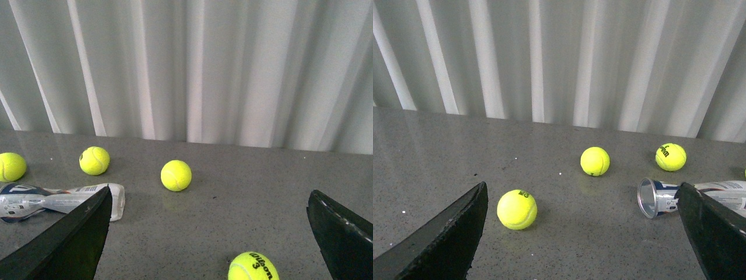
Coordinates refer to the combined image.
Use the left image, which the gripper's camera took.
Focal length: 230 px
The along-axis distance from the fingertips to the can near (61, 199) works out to 8.7 inches.
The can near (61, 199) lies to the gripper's left.
